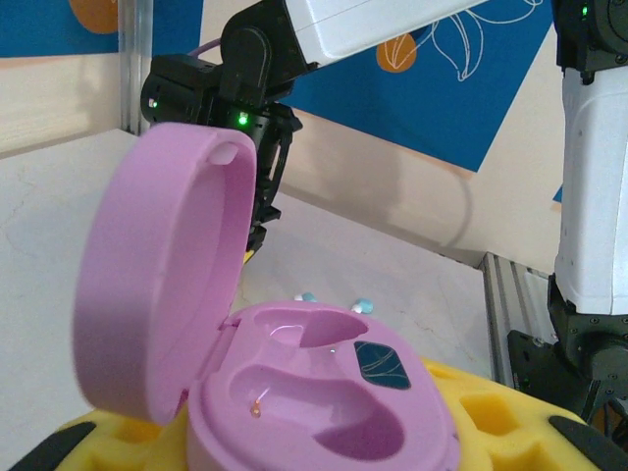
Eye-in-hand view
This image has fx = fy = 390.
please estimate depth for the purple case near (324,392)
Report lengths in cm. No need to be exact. 6 cm or so.
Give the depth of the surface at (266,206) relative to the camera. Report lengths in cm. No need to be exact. Roughly 38 cm.
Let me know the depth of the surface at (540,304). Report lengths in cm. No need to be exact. The camera is 58 cm from the surface at (540,304).
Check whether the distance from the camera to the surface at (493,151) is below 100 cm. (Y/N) Y
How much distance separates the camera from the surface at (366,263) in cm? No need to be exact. It's 55 cm away.
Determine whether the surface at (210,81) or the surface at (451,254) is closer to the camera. the surface at (210,81)
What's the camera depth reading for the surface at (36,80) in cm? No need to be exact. It's roughly 58 cm from the lens.
